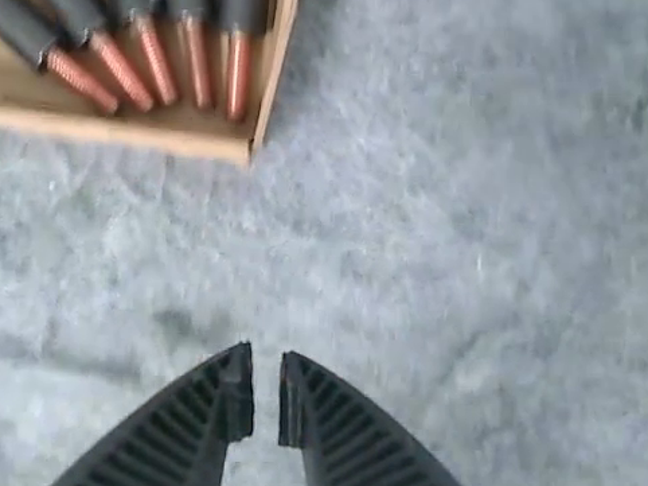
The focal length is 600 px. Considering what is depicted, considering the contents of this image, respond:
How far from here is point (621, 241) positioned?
247 mm

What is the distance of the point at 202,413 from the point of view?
10.8cm

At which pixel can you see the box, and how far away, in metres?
(71, 127), 0.201 metres

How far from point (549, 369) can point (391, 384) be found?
0.066m

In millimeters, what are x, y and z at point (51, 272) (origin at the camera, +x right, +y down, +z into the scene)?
(-111, 12, 245)

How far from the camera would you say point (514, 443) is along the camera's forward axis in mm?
259

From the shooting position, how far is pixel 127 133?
0.201 metres

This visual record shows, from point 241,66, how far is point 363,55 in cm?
4.7

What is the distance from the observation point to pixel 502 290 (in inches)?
9.82

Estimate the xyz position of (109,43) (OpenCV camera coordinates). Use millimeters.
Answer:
(-77, -72, 221)

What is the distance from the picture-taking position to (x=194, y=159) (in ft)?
0.785

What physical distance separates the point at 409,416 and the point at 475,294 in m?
0.060

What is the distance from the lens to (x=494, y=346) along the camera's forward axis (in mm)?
253

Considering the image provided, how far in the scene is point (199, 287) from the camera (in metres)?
0.247

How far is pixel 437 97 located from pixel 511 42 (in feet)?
0.111
